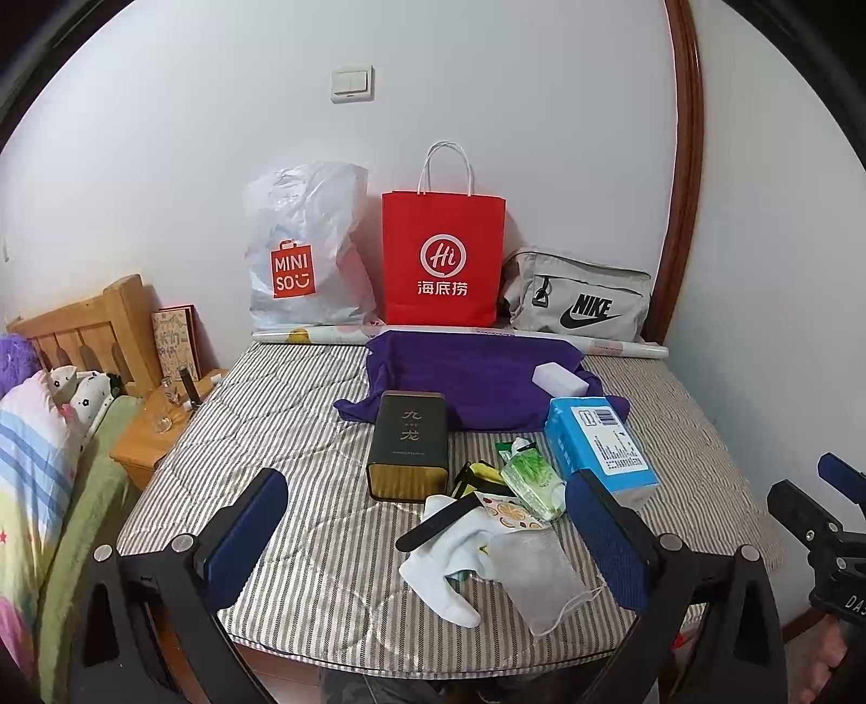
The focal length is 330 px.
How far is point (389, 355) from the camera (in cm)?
52.2
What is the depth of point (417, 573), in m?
0.262
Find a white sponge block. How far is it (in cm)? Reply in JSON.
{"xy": [560, 379], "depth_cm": 48.6}
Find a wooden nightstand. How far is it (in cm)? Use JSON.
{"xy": [157, 428], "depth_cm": 61.1}
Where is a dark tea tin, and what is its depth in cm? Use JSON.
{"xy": [408, 444], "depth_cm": 32.7}
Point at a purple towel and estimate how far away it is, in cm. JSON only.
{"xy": [465, 374], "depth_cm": 54.1}
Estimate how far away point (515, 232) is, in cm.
67.5
